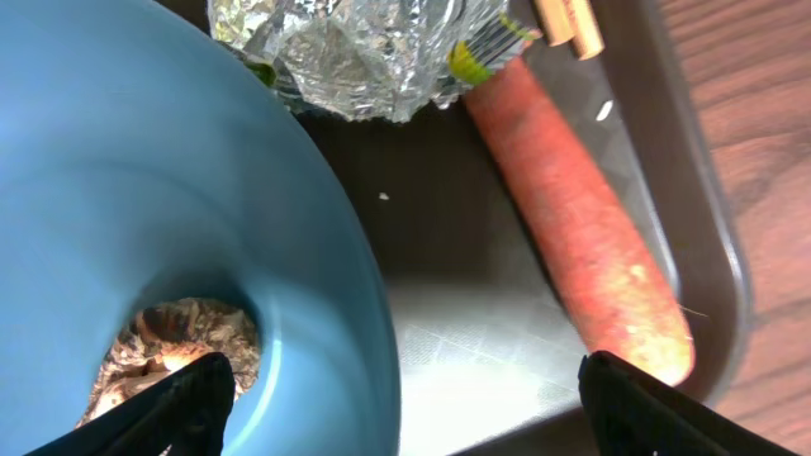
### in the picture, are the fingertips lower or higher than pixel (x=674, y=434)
The fingertips are higher in the picture.

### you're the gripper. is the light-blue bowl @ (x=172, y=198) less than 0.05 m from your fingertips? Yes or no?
No.

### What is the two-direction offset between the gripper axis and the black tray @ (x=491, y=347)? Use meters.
The alignment correction needed for the black tray @ (x=491, y=347) in the gripper frame is 0.029 m right and 0.027 m down.

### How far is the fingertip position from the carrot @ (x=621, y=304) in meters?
Something like 0.064 m.

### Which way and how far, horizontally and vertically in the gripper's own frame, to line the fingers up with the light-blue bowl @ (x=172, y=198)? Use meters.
The sideways and vertical offset from the gripper's axis to the light-blue bowl @ (x=172, y=198) is 0.076 m left and 0.023 m up.

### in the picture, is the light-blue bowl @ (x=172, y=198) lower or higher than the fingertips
The light-blue bowl @ (x=172, y=198) is higher in the picture.

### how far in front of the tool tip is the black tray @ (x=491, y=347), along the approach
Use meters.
0.039 m along the approach axis.

